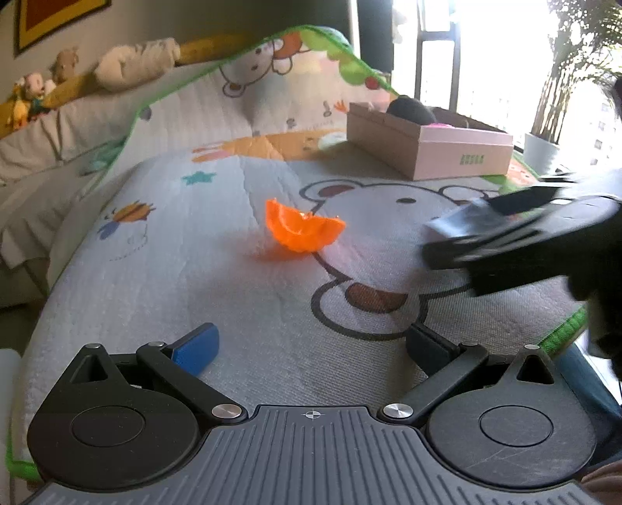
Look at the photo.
Of the spot at x=269, y=107 and the cardboard box at x=427, y=144, the more distant from the viewpoint is the spot at x=269, y=107.
The depth of the spot at x=506, y=124 exceeds that of the cartoon bear mat at x=271, y=350 by 187.6 centimeters.
Checking the spot at x=414, y=65 against the spot at x=168, y=422, the one with less depth is the spot at x=168, y=422.
Along the camera's viewing axis, the spot at x=490, y=316 is 16.2 centimeters out.
The distance from the spot at x=229, y=113 to the spot at x=490, y=316 is 79.9 centimeters.
Between the cartoon bear mat at x=271, y=350 and the cardboard box at x=427, y=144, the distance is 28.5 centimeters.
As the crow flies, the spot at x=269, y=107 to the spot at x=168, y=422 is 79.7 centimeters.
From where the picture was taken, the spot at x=229, y=113 is about 72.8 centimeters away.
